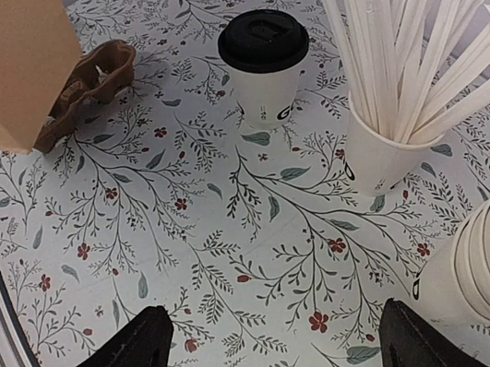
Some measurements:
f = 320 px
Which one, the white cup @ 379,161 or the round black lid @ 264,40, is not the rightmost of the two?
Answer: the round black lid
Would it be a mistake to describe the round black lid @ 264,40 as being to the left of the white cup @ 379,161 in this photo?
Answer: no
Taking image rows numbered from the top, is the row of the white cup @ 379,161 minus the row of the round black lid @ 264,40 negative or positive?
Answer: positive
